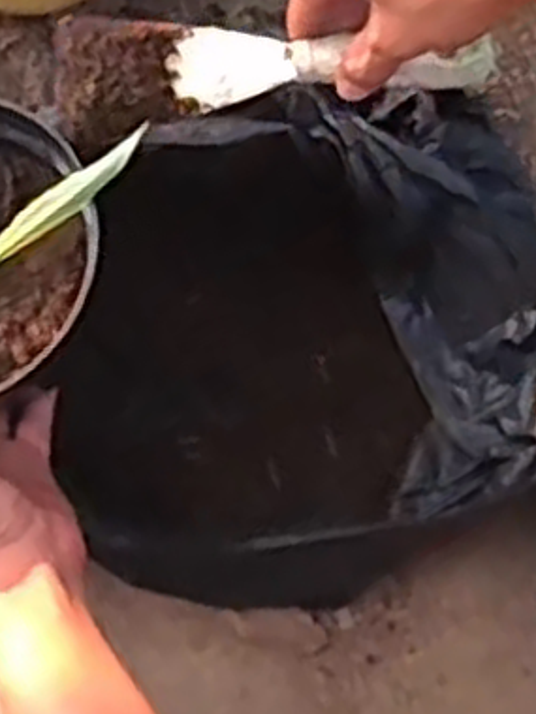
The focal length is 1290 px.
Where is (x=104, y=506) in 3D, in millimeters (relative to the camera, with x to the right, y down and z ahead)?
(-99, 89, 806)

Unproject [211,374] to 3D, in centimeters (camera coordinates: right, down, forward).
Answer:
(-3.6, 1.0, 82.9)

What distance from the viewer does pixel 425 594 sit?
2.674ft

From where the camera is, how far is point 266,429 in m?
0.825

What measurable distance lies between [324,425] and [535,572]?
15.7cm

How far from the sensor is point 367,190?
757 mm

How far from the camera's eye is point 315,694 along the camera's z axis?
0.801 metres

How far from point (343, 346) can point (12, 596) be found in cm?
32.9

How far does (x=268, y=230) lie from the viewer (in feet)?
2.708

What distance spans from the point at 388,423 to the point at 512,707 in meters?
0.184

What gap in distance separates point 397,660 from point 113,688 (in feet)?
1.056

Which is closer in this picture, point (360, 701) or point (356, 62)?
point (356, 62)

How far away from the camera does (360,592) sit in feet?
2.662

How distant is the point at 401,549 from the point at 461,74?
0.349 metres

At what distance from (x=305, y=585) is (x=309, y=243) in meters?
0.211

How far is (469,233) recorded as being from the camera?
2.537 feet

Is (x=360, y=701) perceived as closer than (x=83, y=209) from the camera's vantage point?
No

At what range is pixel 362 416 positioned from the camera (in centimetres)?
82.3

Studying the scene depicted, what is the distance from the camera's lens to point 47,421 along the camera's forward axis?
2.203ft

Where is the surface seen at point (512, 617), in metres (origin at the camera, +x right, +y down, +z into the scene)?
(0.150, 0.158, 0.817)
